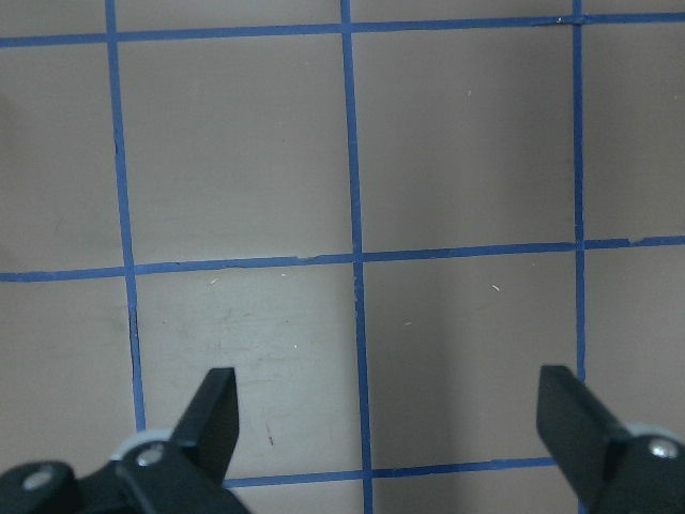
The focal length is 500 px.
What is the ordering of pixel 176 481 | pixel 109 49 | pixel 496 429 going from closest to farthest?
pixel 176 481
pixel 109 49
pixel 496 429

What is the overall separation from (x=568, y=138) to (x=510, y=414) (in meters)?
0.305

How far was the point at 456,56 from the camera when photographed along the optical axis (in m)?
0.522

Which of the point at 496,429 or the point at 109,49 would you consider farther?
the point at 496,429

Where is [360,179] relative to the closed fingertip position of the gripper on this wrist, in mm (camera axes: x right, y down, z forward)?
(-2, -119, 367)

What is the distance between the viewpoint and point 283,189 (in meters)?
0.524

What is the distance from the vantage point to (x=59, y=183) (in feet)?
1.690

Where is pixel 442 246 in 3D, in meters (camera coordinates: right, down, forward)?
(0.097, -0.009, 0.534)

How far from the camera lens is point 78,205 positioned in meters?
0.517

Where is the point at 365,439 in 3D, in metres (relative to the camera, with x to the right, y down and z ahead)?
(0.015, 0.201, 0.545)

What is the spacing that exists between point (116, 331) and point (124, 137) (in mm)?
202

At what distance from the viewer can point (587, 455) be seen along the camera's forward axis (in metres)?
0.114

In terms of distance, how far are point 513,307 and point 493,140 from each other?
0.180 meters

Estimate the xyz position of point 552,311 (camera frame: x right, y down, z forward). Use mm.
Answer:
(219, 61, 544)

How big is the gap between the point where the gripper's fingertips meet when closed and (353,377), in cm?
39.2

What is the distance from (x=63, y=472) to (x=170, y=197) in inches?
18.02

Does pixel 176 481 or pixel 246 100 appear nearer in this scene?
pixel 176 481

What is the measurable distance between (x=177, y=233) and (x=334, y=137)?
0.193 m

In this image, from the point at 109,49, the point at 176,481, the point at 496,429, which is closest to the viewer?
the point at 176,481

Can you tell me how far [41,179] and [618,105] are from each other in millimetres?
609

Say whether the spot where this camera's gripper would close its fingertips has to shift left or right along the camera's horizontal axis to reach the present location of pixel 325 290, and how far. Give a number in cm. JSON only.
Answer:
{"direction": "left", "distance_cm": 3.8}

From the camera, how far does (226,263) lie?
0.527 metres

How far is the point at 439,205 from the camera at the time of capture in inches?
20.91

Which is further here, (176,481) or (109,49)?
(109,49)

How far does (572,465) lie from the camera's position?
0.122m

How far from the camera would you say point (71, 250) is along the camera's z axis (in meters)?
0.520

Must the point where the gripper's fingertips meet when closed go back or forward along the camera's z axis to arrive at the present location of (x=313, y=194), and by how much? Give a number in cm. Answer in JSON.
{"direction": "forward", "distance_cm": 36.6}
